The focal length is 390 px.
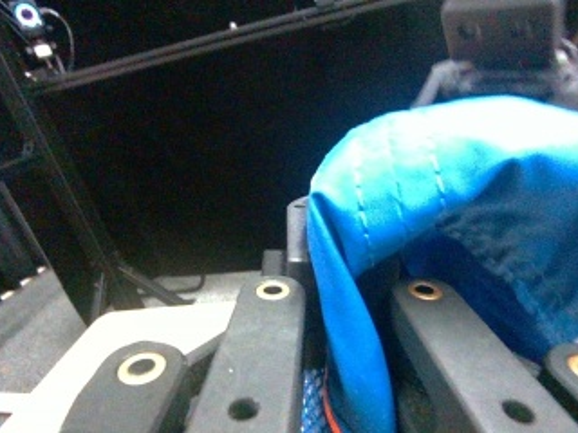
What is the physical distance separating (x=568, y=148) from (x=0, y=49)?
1.37 metres

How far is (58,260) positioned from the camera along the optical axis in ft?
4.62

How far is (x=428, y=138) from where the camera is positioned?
7.1 cm

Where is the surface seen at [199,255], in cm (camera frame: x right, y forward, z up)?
(-34.8, 153.0, -15.2)

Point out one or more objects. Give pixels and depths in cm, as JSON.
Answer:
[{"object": "blue fabric", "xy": [486, 237], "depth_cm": 7.8}]

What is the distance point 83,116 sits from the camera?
4.257ft

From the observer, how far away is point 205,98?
48.05 inches

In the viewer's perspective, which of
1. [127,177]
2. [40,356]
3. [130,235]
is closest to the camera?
[127,177]

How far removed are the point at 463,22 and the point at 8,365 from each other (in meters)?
2.04

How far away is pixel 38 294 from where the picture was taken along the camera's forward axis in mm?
2146

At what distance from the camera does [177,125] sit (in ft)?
4.19

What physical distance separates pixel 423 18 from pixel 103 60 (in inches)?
38.22

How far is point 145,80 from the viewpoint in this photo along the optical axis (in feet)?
3.98

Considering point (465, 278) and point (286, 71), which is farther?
point (286, 71)

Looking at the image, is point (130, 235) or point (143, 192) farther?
point (130, 235)

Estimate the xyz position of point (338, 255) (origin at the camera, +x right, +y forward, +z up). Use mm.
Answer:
(9, 70, -7)

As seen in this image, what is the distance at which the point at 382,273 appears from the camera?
0.08 metres

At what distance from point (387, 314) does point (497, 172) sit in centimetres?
3.4
